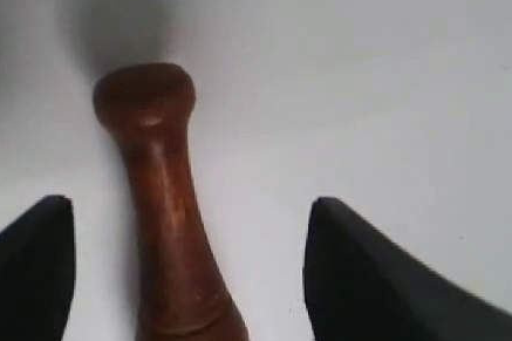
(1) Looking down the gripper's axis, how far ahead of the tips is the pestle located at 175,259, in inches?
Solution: 0.8
